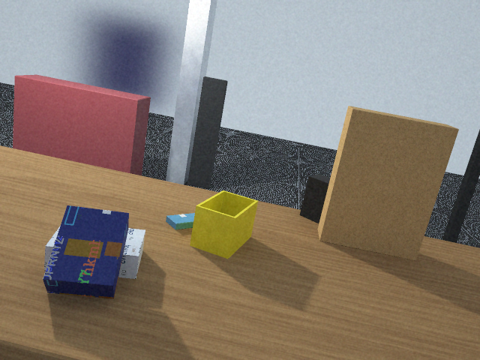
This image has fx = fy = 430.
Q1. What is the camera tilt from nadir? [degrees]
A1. 74 deg

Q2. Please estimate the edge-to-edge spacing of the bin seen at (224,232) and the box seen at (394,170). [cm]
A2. 11.5 cm

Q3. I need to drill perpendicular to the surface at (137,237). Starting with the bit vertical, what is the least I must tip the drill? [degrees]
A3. 0 deg

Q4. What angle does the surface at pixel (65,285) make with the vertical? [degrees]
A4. 33 deg

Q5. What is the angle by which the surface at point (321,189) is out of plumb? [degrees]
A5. 0 deg

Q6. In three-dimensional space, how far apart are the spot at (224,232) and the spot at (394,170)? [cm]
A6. 27.6 cm

